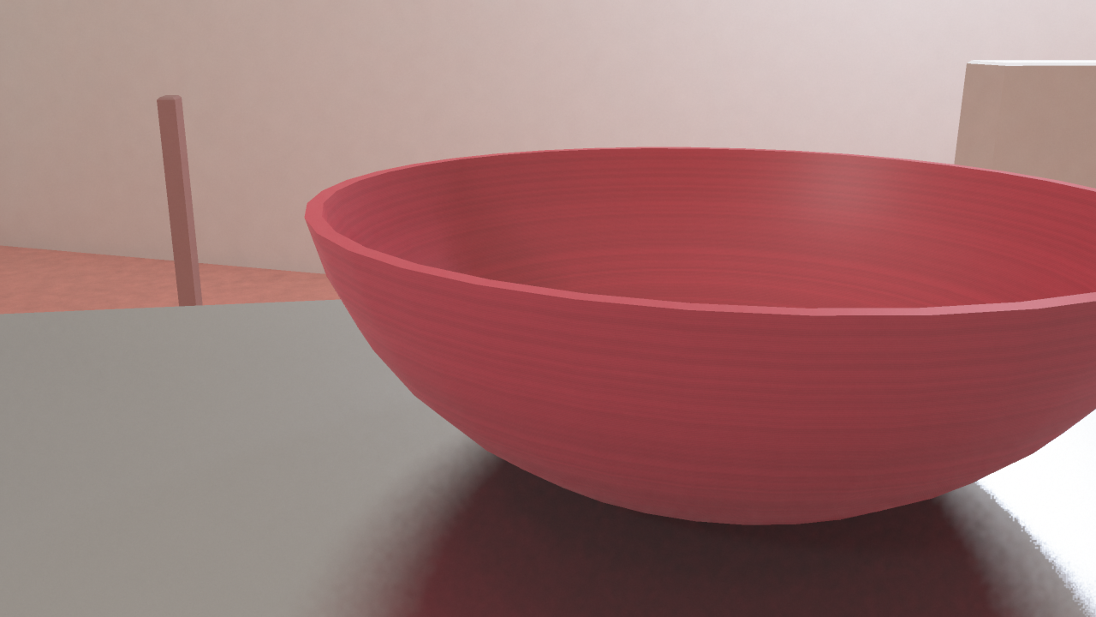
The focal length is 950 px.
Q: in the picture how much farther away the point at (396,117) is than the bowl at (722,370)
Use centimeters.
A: approx. 308.9 centimetres
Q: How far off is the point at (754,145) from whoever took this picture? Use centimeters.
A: approx. 288.3 centimetres
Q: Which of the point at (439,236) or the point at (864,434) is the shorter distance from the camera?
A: the point at (864,434)
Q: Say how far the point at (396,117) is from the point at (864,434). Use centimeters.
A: approx. 319.9 centimetres
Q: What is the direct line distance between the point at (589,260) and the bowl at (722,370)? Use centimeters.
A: approx. 13.8 centimetres
